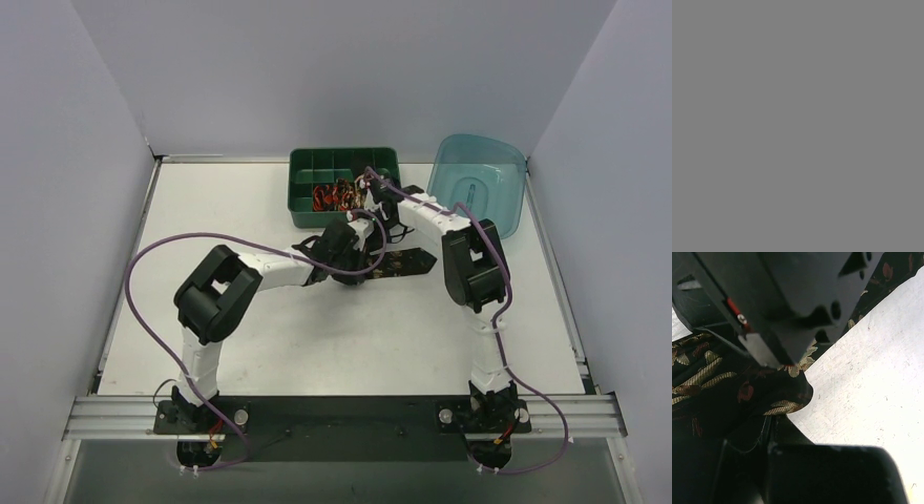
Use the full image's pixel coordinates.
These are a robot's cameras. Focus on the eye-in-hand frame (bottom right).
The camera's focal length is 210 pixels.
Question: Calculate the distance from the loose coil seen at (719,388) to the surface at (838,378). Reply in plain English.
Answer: Approximately 98 millimetres.

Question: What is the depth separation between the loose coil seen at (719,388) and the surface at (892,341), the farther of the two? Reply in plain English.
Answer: by 77 millimetres

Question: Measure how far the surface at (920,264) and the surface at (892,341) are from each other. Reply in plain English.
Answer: Estimated: 64 millimetres.

